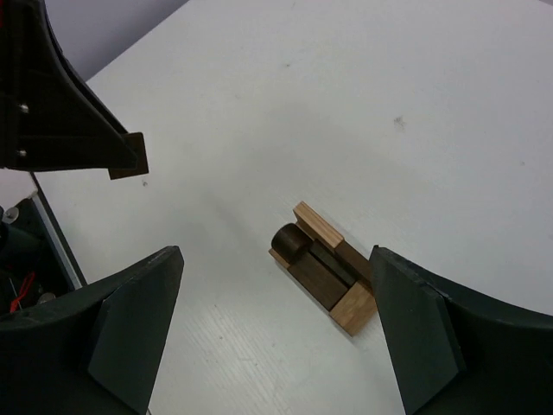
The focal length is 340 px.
The 3D distance between point x=405, y=156 and point x=226, y=327 comes to 11.3 in.
Point x=346, y=290 and point x=355, y=39 sit about 14.7 in from each other.
Seen from the camera, point x=226, y=327 lies at a depth of 14.8 in.
Looking through the camera, point x=405, y=156 is about 15.9 in away.
Looking through the camera, point x=346, y=290 is about 13.1 in away.
Point x=355, y=39 appears at a camera distance of 19.7 in.
Seen from the camera, point x=409, y=44 lies at a depth of 18.6 in.
